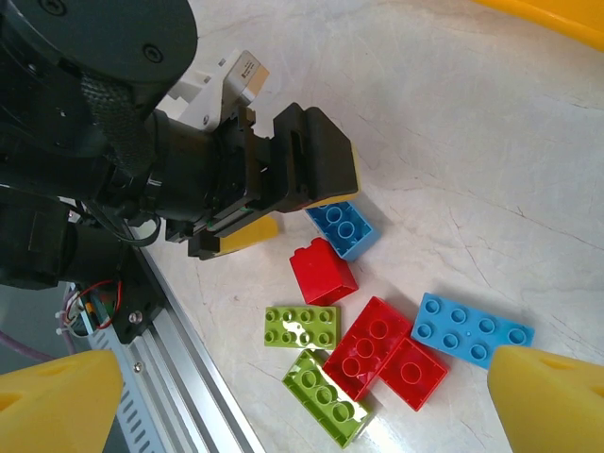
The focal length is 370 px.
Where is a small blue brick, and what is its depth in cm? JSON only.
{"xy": [342, 229], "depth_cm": 28.0}
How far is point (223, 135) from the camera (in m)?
0.210
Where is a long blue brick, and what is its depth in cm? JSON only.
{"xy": [472, 328], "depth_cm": 22.1}
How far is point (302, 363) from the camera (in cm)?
28.2
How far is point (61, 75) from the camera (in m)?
0.106
